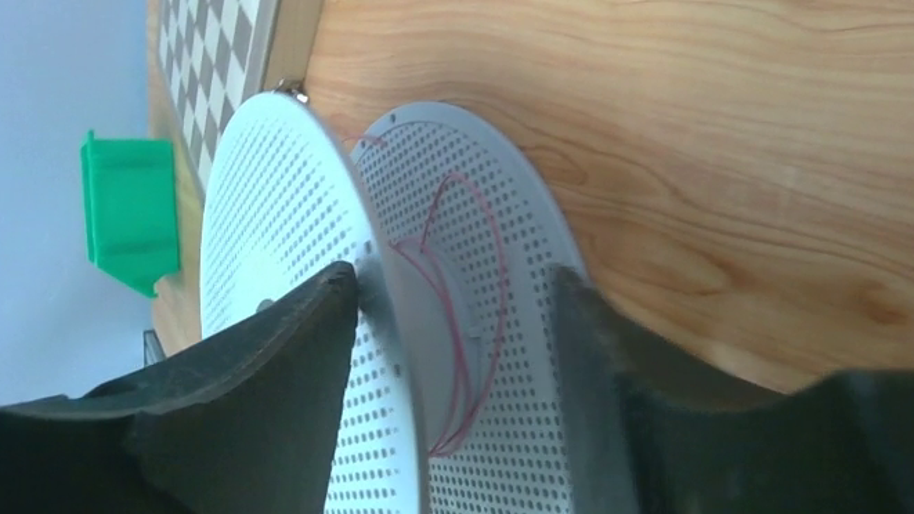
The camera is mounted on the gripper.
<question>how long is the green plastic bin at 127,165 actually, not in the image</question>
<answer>Approx. 15.9 cm</answer>
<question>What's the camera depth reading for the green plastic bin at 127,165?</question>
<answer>Approx. 62.0 cm</answer>
